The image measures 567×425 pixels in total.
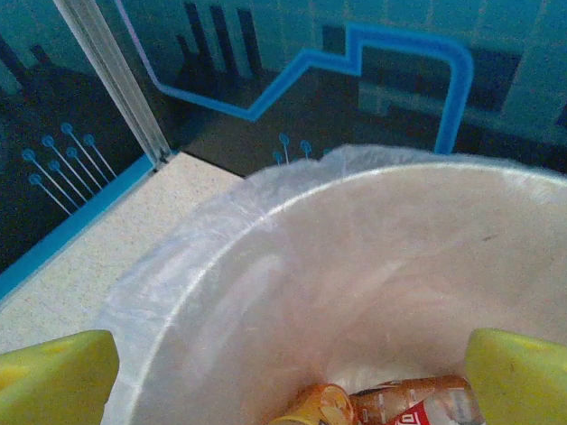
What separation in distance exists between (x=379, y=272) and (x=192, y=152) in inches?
20.84

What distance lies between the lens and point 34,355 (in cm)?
7.4

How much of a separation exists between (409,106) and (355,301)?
0.200m

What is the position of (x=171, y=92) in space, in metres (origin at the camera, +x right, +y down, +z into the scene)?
(-0.185, -0.199, 0.587)

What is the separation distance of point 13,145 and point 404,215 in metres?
0.601

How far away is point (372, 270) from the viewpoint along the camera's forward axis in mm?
259

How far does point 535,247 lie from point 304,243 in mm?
134

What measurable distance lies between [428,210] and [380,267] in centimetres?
6.2

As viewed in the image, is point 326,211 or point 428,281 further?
point 428,281

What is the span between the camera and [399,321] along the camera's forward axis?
307 mm

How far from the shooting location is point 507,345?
7.7cm

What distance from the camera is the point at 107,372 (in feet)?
0.292

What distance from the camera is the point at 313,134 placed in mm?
459

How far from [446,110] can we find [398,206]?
6.71 inches

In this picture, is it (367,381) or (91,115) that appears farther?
(91,115)

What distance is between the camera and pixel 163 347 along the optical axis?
152mm

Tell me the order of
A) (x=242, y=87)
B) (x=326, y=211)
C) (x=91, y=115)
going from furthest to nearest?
(x=91, y=115) → (x=242, y=87) → (x=326, y=211)

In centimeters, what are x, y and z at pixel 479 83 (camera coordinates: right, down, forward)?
(16.5, -10.8, 29.4)

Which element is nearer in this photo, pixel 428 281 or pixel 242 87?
pixel 428 281

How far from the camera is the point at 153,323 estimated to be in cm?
15.4

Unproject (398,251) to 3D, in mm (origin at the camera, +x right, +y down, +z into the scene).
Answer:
(80, 27, 246)

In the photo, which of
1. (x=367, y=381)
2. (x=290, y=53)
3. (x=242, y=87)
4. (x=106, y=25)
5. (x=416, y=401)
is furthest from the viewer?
(x=106, y=25)

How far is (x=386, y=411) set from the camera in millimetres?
306
